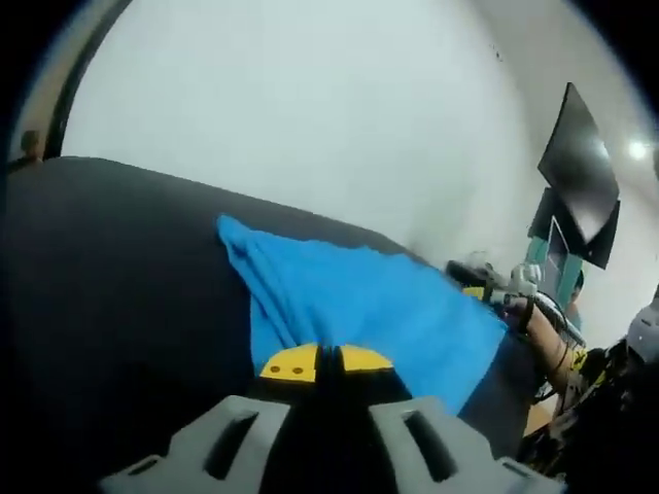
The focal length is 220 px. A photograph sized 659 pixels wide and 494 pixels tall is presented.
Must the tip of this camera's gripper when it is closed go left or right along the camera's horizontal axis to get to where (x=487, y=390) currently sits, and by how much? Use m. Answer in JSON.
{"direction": "right", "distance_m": 0.156}

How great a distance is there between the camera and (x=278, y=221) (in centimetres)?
41.7

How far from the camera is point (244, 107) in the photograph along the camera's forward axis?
1.434ft

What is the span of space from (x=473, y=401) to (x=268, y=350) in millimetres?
175

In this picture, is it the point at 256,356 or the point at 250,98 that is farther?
the point at 250,98

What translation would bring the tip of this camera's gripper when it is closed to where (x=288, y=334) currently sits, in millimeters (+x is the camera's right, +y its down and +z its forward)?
(-27, 6, 6)

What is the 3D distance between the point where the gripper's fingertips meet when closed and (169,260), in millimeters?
149

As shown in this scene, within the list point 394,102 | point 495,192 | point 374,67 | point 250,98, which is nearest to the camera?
point 250,98

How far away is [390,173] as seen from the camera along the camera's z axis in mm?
760

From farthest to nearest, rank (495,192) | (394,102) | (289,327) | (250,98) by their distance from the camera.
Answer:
(495,192) > (394,102) > (250,98) > (289,327)

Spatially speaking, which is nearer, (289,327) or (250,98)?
(289,327)

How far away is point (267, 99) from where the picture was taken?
453 mm

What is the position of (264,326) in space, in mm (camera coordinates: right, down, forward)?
(-48, 54, 137)

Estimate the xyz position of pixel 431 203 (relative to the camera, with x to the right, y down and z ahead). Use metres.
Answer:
(0.467, -0.209, 0.949)

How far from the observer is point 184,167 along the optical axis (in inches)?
17.07

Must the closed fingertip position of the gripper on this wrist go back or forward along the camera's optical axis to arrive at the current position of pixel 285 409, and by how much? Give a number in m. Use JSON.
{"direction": "back", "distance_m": 0.070}

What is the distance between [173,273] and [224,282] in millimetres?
47

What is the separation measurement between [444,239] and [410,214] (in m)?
0.388

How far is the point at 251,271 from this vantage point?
0.187m

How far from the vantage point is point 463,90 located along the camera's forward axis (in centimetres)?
71.8

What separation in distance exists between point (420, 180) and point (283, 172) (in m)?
0.582

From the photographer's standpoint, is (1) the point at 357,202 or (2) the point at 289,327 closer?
(2) the point at 289,327

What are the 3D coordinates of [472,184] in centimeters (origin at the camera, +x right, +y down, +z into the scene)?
(80.1, -36.2, 104.1)

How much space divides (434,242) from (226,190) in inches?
40.57

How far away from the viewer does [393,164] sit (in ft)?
2.439

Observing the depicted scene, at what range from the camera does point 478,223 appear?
1.263 metres

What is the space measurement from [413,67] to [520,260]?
2.511 metres
